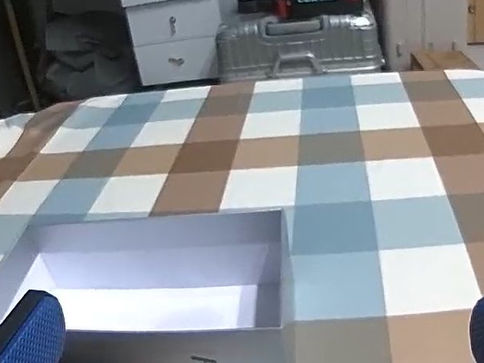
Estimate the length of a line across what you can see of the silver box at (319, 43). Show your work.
Real size ~ 46.3 cm
Endpoints: (217, 52), (379, 39)
Size in the image = sqrt((379 - 217)**2 + (52 - 39)**2) = 163 px
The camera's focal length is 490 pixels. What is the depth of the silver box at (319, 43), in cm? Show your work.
Depth = focal length * real size / size in the image = 490 * 46.3 / 163 = 139.2 cm
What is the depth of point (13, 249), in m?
0.284
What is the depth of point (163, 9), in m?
1.571
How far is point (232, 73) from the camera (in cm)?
140.3
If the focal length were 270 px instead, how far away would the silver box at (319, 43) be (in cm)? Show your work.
Depth = focal length * real size / size in the image = 270 * 46.3 / 163 = 76.7 cm
